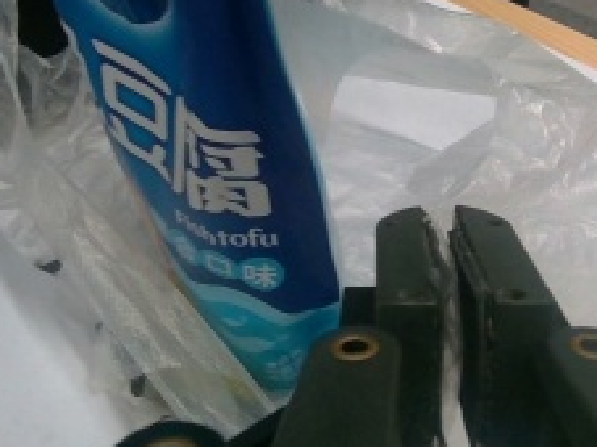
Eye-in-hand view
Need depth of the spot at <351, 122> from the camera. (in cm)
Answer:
38.1
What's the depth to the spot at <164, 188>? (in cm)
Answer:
19.8
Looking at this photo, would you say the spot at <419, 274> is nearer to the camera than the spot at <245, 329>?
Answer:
yes
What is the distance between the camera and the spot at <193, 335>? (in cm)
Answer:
24.5
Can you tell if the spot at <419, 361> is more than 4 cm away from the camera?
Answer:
yes
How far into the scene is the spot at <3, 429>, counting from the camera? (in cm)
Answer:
28.6
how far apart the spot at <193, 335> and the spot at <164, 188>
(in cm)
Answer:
7.4
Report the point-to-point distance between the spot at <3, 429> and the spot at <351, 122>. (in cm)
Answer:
25.3
